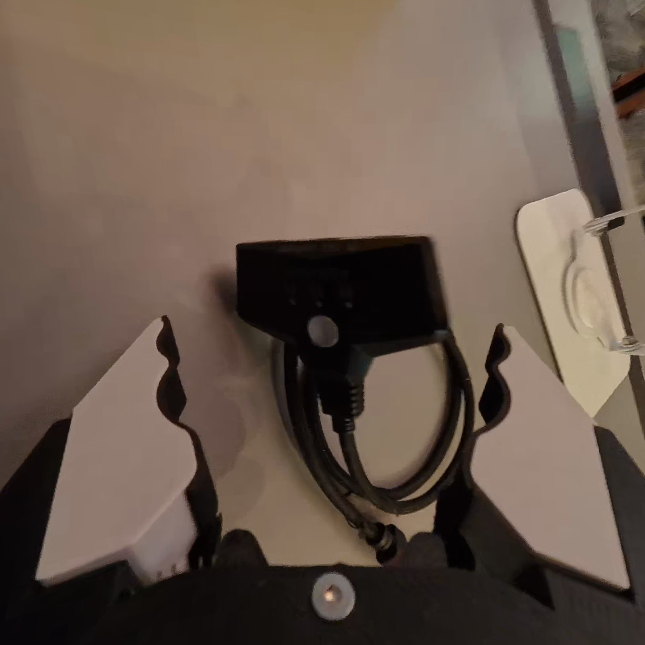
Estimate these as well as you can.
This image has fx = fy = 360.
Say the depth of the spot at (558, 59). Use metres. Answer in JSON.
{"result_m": 0.445}
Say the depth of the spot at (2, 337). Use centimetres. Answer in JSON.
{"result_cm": 13.6}
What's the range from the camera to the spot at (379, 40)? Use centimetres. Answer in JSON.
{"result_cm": 27.7}
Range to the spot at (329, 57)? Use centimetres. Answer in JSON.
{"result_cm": 24.8}
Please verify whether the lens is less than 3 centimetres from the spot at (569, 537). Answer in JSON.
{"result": false}
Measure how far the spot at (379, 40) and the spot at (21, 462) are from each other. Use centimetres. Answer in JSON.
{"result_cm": 32.9}
